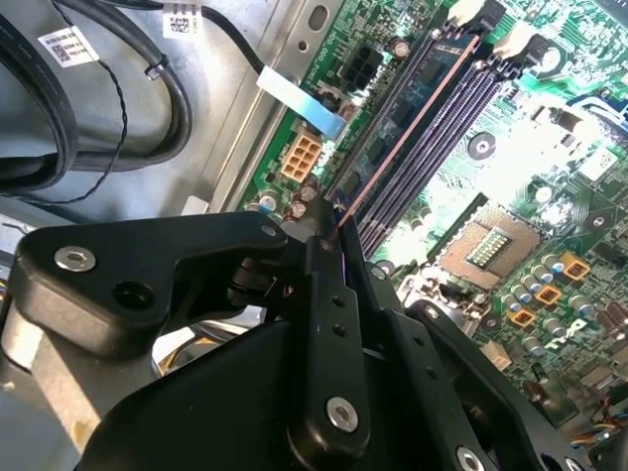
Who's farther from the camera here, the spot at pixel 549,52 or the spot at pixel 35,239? The spot at pixel 549,52.
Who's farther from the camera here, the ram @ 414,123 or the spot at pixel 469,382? The ram @ 414,123.
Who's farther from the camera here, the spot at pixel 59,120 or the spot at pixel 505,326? The spot at pixel 505,326.
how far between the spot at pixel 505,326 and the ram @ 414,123 135 mm.
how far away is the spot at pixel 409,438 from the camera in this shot 71 mm.
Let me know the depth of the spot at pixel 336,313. 87 mm.
